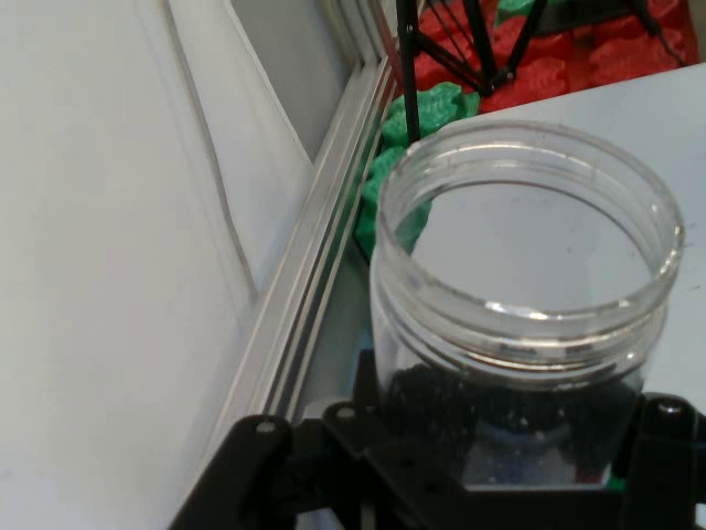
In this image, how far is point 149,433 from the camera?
0.607m

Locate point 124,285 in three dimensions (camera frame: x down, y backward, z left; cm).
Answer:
(1.8, -60.8, 20.8)

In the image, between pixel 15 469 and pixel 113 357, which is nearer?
pixel 15 469

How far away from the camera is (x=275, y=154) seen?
0.880 metres

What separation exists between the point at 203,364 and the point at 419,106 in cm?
53.4

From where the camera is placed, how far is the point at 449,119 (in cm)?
96.3

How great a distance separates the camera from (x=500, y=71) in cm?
95.0

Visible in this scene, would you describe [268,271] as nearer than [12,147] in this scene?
No

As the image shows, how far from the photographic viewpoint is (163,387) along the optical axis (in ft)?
2.075

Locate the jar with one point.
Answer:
[524, 308]

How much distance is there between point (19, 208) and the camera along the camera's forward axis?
523mm

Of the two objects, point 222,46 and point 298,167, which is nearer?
point 222,46

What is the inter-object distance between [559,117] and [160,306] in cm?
48.3

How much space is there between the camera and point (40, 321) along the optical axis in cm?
52.4

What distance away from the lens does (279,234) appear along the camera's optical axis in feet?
2.781

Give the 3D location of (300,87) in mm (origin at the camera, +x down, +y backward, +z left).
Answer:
(-256, -966, 76)

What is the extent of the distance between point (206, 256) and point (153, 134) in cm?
13.8

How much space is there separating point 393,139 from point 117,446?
2.002 feet
